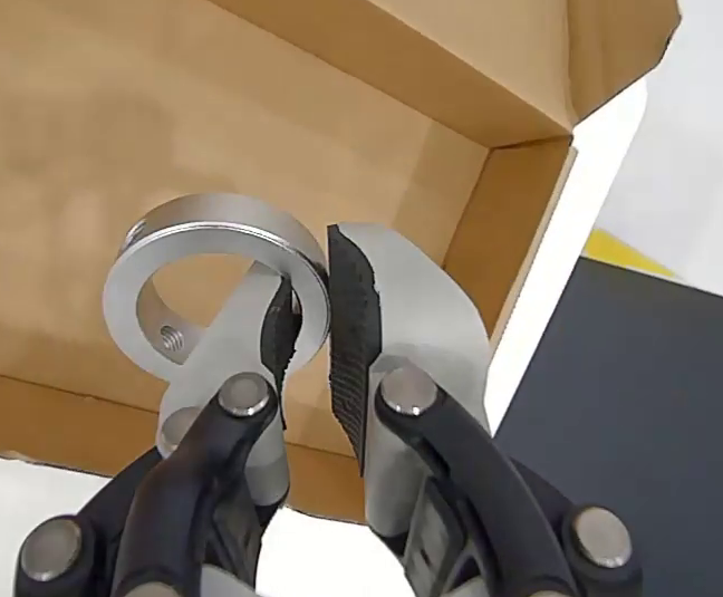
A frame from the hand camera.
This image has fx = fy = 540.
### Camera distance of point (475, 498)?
about 0.076 m

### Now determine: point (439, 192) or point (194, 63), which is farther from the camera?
point (439, 192)

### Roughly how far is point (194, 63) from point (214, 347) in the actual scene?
about 0.196 m

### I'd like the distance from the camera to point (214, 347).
about 0.102 m

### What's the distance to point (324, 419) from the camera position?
about 0.314 m

